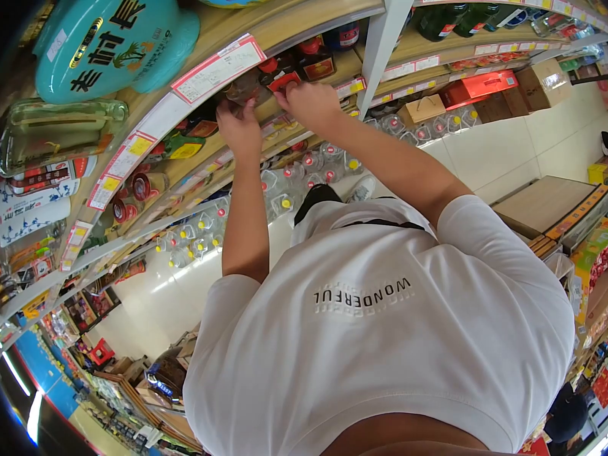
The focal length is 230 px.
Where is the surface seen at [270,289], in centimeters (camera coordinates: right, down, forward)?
(-4.2, 7.4, 27.7)

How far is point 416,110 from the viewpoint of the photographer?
91.1 cm

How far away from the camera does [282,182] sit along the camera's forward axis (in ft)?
4.55

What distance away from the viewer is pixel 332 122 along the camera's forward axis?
0.36 m

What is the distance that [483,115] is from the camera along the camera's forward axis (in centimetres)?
104.6

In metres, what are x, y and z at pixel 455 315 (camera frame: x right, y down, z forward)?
(0.129, 0.076, 0.161)

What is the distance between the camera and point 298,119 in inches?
15.06

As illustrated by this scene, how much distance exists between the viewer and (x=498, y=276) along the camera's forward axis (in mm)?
166

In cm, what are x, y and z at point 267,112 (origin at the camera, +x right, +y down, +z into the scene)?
(-7.9, -24.2, 44.5)

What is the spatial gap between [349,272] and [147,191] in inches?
19.03

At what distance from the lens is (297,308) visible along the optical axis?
0.768ft

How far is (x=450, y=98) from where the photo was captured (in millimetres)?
843

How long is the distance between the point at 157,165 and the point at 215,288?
39.4cm

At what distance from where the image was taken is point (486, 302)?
0.501 feet
